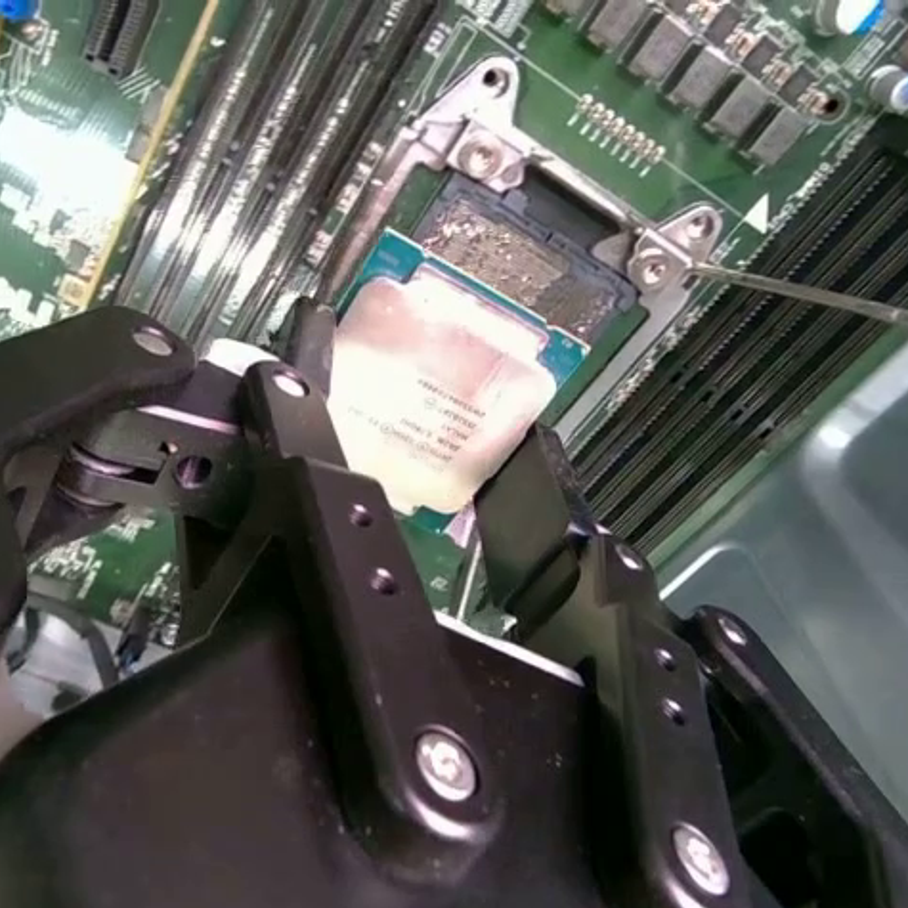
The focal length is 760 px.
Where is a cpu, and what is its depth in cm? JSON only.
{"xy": [438, 394], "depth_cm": 15.0}
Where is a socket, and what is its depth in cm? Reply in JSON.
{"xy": [517, 245], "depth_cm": 16.7}
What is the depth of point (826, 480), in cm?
19.0
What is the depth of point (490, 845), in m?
0.07
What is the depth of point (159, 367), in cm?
10.5
